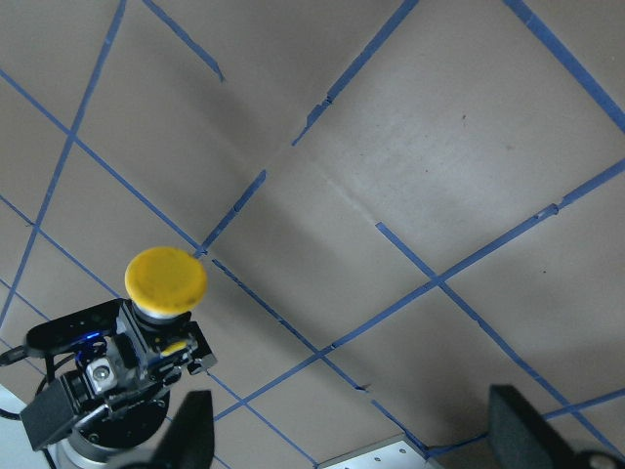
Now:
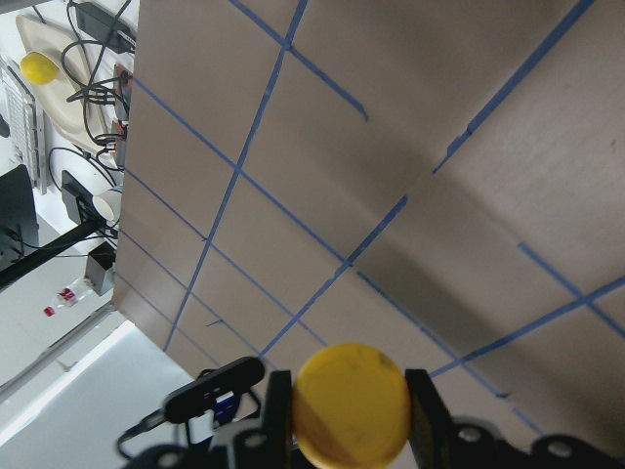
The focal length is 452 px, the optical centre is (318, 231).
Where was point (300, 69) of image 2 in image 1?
[146, 16]
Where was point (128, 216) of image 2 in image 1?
out of view
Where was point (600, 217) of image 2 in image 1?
[451, 194]
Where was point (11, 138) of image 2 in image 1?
out of view
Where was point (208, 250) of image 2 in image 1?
[36, 238]
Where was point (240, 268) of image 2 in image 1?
[76, 259]
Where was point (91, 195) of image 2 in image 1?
out of view
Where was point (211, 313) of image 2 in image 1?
[41, 316]
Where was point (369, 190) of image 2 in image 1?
[225, 163]
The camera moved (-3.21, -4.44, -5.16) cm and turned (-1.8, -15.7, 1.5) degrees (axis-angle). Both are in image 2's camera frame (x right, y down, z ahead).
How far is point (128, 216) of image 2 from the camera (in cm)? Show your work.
In image 1: out of view, so can't triangulate
Estimated depth ~ 106.7 cm
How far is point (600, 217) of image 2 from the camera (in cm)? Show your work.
In image 1: (451, 194)
Lens distortion: small
Without the rotation = (451, 194) rotated by (1.8, 15.7, -1.5) degrees = (601, 168)
Disparity in y = 168 - 217 = -49 px
Pixels from centre = 168 - 231 = -63 px
Depth = (focal length * move down - pixels from centre * move ahead) / disparity = (452 * (-4.44) - (-63) * (-5.16)) / (-49) = (-2006.88 - 325.08) / (-49) = -2331.96 / (-49) = 47.6 cm
